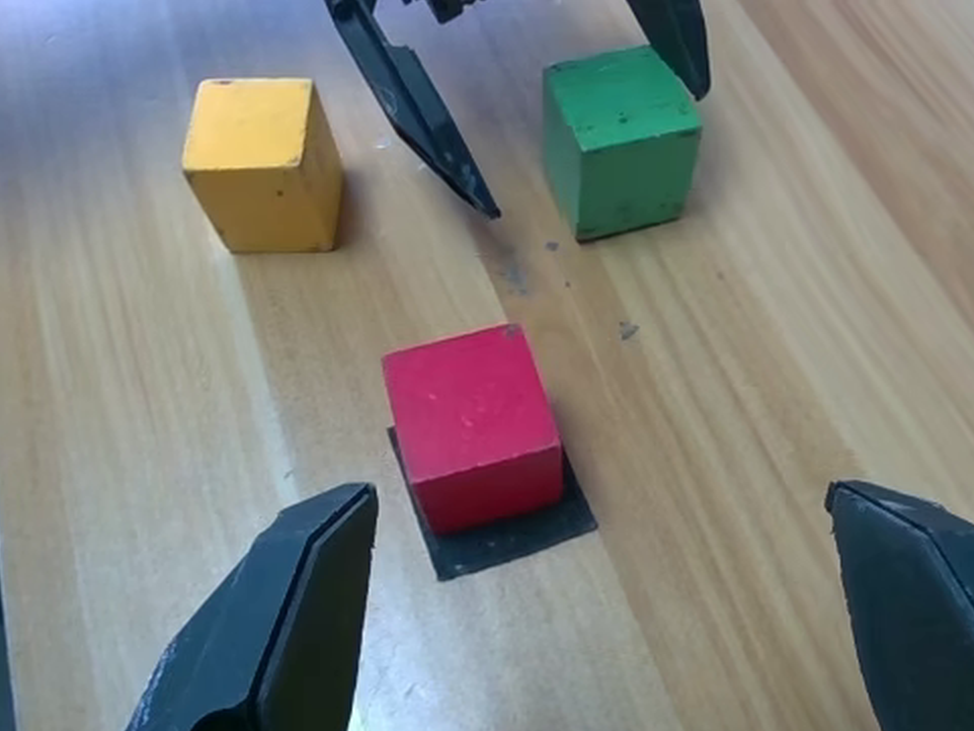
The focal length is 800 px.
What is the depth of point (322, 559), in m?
0.099
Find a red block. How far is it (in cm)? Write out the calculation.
Pixel: (478, 440)
Endpoints: (450, 339), (499, 516)
Size in the image = √((499 - 450)² + (516 - 339)²) = 184 px
Real size ≈ 5.4 cm
Depth = focal length × real size / size in the image = 800 × 5.4 / 184 = 23.5 cm
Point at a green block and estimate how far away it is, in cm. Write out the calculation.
Pixel: (622, 126)
Endpoints: (602, 56), (641, 225)
Size in the image = √((641 - 602)² + (225 - 56)²) = 173 px
Real size ≈ 5.7 cm
Depth = focal length × real size / size in the image = 800 × 5.7 / 173 = 26.4 cm
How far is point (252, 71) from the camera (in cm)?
33.2
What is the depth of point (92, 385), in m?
0.274
